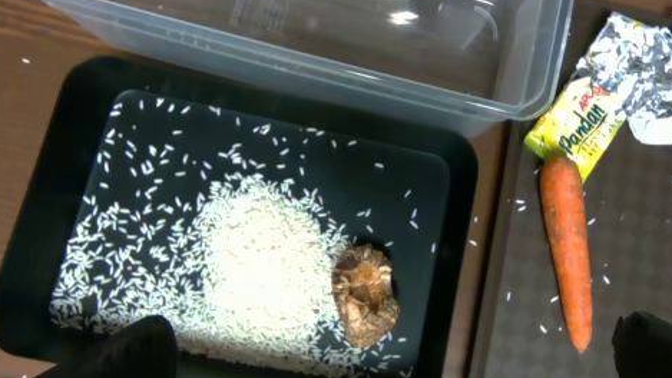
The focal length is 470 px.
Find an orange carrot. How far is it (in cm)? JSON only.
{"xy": [566, 244], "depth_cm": 32.0}
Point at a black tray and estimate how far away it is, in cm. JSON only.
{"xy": [457, 261], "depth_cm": 31.0}
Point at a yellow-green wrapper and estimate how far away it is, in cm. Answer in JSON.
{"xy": [578, 131], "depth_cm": 34.5}
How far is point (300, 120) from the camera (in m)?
0.334
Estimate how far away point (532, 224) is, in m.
0.341
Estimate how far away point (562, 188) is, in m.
0.321
